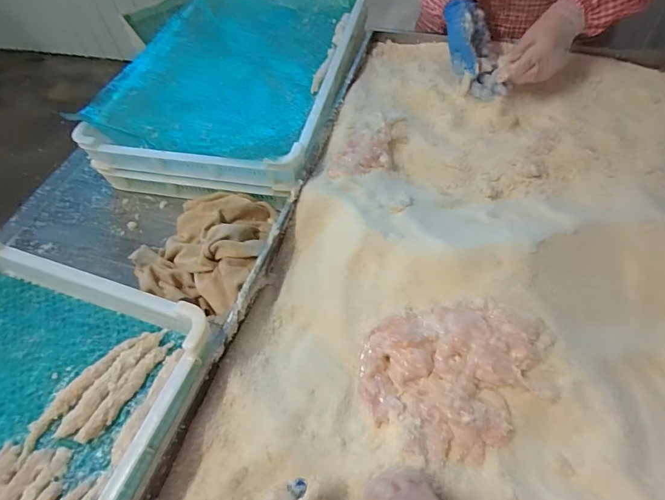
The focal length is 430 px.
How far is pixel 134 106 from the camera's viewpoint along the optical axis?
0.781 meters

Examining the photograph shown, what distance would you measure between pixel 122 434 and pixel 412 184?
517mm

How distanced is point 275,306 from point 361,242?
0.483 ft

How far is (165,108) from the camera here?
79.5 centimetres

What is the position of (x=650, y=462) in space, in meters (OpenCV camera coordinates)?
(0.318, 0.212, 0.433)

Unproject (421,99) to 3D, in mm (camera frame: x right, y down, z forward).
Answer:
(163, -274, 774)

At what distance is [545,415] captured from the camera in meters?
0.464

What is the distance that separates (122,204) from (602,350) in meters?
0.771

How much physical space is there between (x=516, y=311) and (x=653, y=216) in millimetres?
267

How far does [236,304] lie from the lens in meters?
0.534

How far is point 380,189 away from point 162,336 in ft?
1.200

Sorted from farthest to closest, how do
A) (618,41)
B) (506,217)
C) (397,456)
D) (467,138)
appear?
1. (618,41)
2. (467,138)
3. (506,217)
4. (397,456)

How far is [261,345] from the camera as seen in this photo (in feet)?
1.800

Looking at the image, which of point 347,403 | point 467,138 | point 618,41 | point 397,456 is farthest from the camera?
point 618,41

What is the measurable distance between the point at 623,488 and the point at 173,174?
2.334ft

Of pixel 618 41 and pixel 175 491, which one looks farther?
pixel 618 41

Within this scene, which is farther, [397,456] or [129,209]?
[129,209]

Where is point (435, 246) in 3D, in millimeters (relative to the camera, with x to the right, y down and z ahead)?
(131, -4, 539)

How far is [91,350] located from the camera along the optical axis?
0.529m

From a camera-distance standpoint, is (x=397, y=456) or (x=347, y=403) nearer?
(x=397, y=456)

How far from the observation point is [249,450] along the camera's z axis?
47.0 centimetres

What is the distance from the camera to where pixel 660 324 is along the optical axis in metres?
0.541

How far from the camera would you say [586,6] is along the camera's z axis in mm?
674
